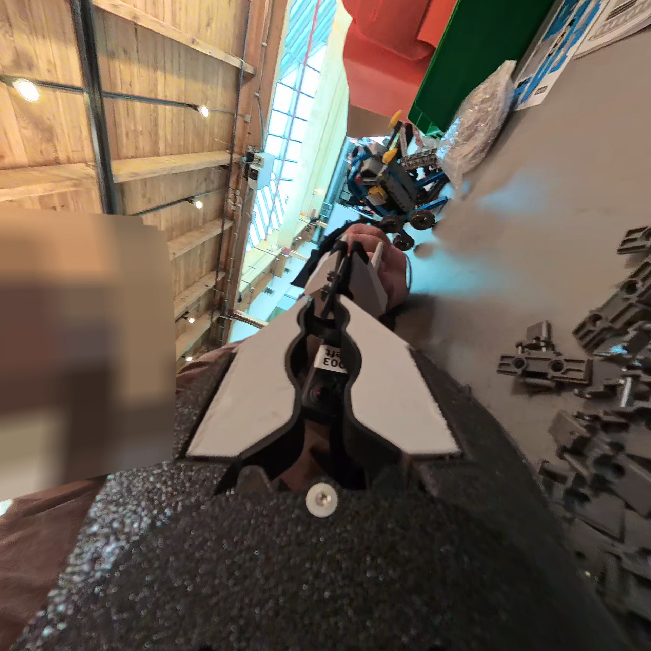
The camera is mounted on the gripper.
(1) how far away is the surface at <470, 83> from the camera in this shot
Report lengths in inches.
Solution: I'd say 14.6 in.
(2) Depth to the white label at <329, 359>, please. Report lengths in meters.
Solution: It's about 0.285 m away.
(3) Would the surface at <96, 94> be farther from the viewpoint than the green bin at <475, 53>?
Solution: yes
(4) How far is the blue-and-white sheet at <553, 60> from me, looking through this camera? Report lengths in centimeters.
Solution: Roughly 26.4 cm.
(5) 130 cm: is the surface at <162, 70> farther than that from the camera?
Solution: yes
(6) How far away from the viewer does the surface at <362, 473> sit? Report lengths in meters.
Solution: The camera is 0.289 m from the surface at <362, 473>.
